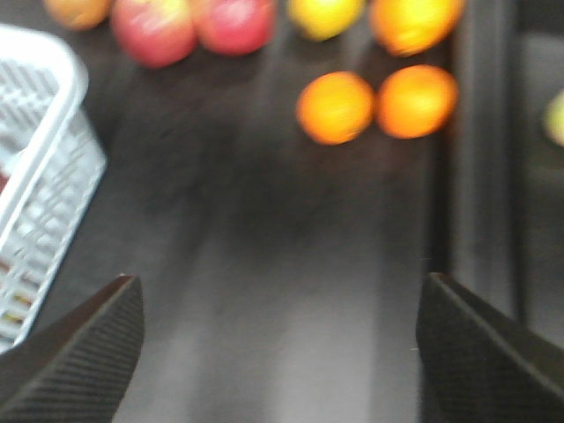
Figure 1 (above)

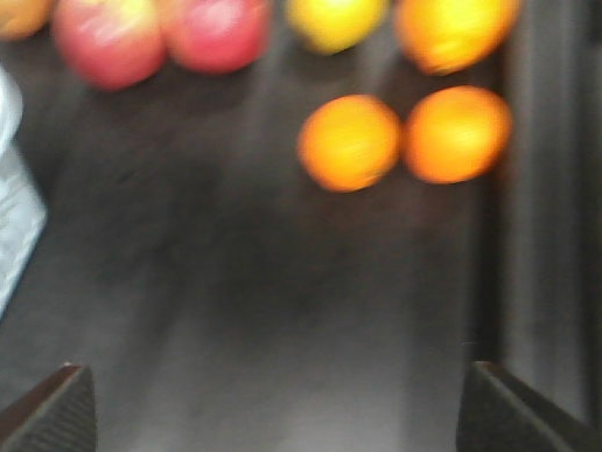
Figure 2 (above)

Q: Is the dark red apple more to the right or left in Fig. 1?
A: Left.
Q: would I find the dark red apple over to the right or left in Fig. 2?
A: Left.
